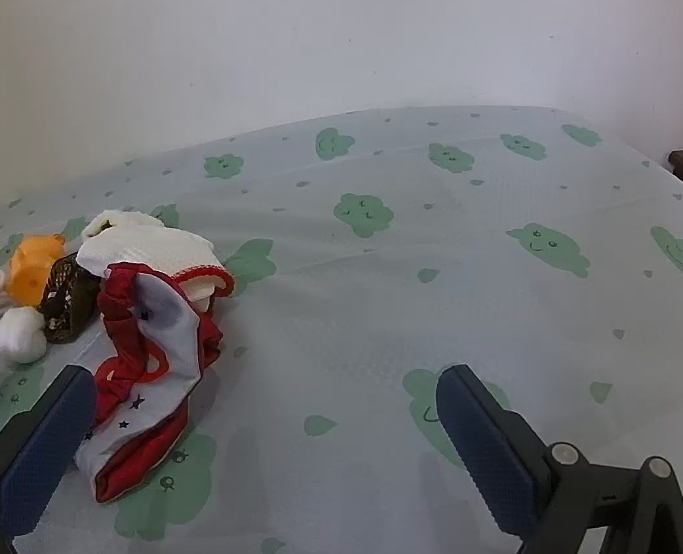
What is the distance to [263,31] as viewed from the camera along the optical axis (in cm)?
41.2

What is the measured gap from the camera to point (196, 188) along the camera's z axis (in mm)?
392

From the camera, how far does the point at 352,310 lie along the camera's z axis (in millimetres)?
233

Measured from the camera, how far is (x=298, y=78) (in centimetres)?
45.7

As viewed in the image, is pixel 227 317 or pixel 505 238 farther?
pixel 505 238

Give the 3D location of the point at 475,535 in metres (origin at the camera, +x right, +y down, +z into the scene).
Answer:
(0.056, 0.098, 0.125)

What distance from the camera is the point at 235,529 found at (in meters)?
0.135

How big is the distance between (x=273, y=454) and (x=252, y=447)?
11mm

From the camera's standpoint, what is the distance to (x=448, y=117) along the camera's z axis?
467 mm

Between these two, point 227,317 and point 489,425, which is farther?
point 227,317

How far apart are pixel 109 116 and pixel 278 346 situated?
16.82 inches

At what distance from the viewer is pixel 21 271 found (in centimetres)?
23.7

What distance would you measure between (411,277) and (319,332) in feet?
0.229

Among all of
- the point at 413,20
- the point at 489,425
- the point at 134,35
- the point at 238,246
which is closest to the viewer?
the point at 489,425

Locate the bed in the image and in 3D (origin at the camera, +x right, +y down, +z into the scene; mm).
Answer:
(464, 265), at (80, -6, 253)

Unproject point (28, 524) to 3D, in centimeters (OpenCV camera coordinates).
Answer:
(-5.9, 5.3, 5.1)

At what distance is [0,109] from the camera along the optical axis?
1.255 feet
